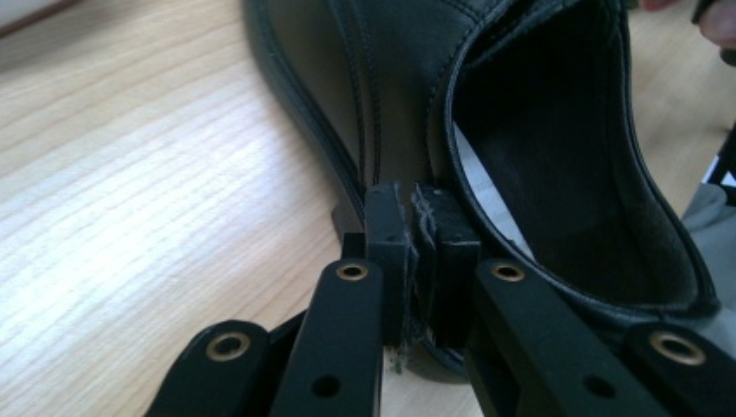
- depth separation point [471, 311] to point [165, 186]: 7.0 cm.
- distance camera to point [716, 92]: 32.8 cm.
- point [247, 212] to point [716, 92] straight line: 40.7 cm.
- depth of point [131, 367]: 12.8 cm.
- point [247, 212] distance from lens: 15.7 cm.
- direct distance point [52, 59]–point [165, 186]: 6.6 cm.
